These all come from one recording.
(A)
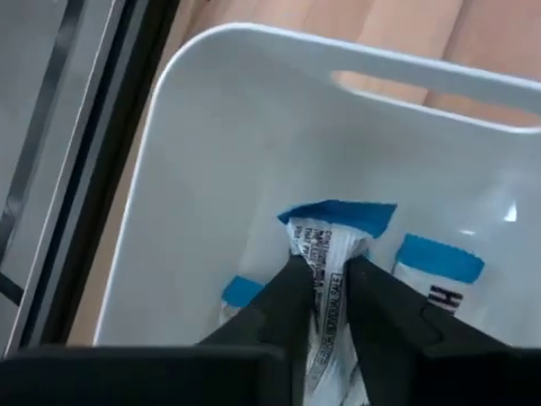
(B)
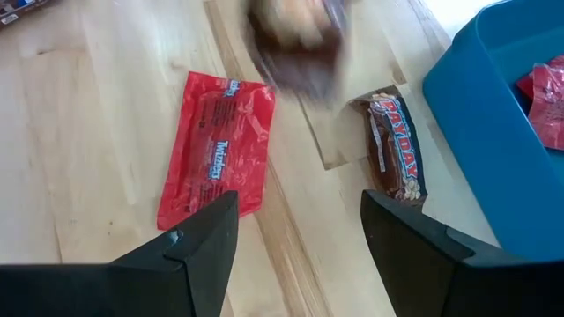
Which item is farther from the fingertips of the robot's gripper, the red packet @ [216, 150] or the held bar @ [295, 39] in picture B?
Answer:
The held bar
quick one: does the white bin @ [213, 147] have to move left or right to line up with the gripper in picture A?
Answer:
Right
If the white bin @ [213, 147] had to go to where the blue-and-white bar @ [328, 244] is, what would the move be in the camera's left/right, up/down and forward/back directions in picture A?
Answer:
Right: 37 mm, down: 30 mm, back: 29 mm
